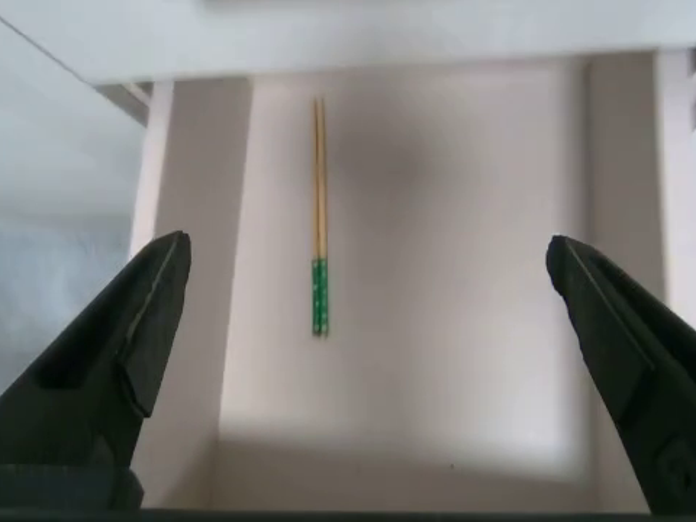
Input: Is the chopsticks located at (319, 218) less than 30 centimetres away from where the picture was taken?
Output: no
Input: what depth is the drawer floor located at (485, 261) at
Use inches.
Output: ~16.2 inches
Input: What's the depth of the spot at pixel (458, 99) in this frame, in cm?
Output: ~44.3 centimetres
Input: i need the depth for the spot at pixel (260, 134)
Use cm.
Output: ~46.2 centimetres
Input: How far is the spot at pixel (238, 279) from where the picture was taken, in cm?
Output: ~44.9 centimetres
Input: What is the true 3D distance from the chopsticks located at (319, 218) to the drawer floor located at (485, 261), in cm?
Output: ~15.3 centimetres
